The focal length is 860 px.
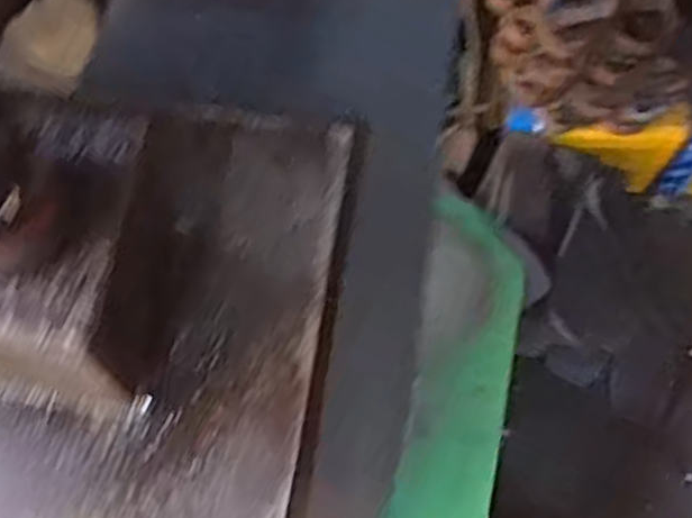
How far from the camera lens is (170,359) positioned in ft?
1.703

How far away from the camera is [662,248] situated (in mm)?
1400

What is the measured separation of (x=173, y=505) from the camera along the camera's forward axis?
0.494 m

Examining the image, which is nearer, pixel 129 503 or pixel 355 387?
pixel 129 503

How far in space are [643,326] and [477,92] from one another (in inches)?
17.47

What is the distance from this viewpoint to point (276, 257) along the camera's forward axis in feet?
1.808

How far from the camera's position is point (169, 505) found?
49.4 cm

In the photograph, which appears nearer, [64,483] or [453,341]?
[64,483]

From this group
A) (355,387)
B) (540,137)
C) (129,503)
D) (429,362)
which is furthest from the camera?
(540,137)

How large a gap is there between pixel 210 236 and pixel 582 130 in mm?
875

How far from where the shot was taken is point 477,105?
1.338 m

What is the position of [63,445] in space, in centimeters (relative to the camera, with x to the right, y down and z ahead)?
(-17.4, 11.5, 50.6)

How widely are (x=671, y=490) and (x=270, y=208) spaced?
99.6 centimetres

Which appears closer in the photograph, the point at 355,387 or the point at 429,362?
the point at 429,362

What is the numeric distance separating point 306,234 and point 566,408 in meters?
0.913

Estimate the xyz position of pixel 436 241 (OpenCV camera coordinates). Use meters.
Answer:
(0.064, -0.012, 0.639)

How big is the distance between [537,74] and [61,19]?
2.043 ft

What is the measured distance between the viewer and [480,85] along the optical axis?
133.2cm

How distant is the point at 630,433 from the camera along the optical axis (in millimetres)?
1345

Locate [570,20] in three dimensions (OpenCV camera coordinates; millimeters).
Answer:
(274, -292, 1129)

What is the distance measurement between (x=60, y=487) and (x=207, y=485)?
90mm

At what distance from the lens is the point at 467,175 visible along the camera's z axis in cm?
132.9

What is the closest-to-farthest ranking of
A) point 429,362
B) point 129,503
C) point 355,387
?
1. point 129,503
2. point 429,362
3. point 355,387
